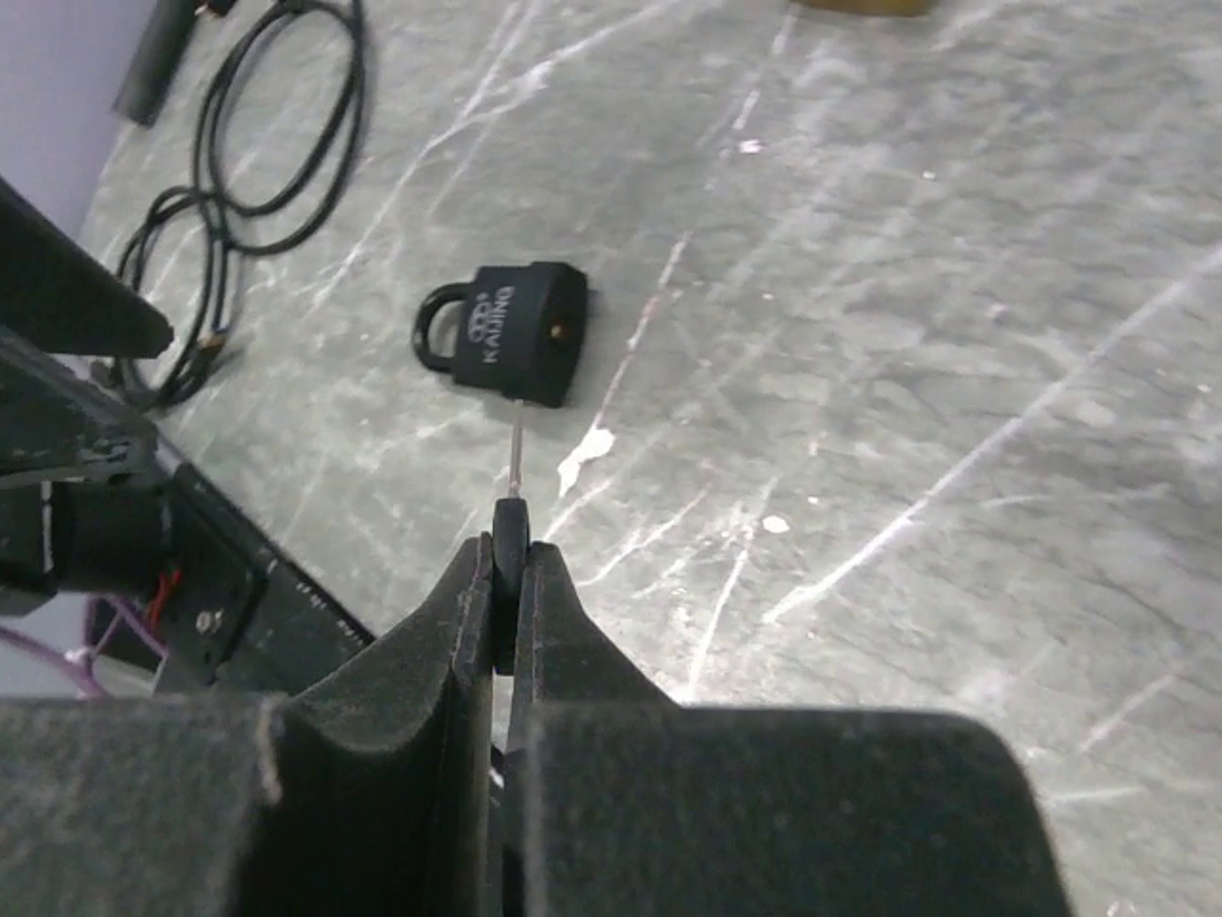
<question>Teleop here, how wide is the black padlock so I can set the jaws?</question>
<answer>roughly 5.0 cm</answer>
